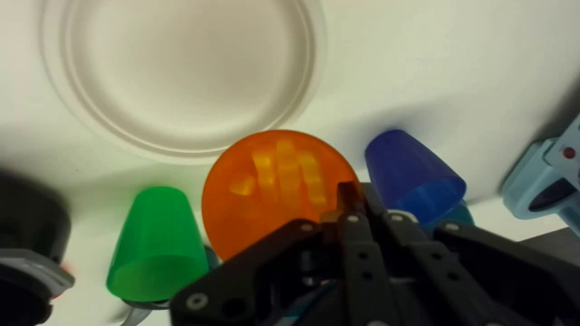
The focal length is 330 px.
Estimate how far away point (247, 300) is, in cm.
8.8
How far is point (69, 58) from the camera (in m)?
0.207
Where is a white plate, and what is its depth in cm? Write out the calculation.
Pixel: (182, 74)
Opposite edges: (51, 81), (318, 81)
Size in pixels = 318 - 51 = 267 px
Real size ~ 18.1 cm
Depth = focal length * real size / size in pixels = 330 * 18.1 / 267 = 22.4 cm
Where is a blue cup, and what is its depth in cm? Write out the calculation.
Pixel: (433, 197)
Opposite edges: (368, 145), (447, 212)
Size in pixels = sqrt((447 - 368)**2 + (212 - 145)**2) = 104 px
Real size ~ 10.4 cm
Depth = focal length * real size / size in pixels = 330 * 10.4 / 104 = 33.0 cm
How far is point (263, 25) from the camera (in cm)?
22.7
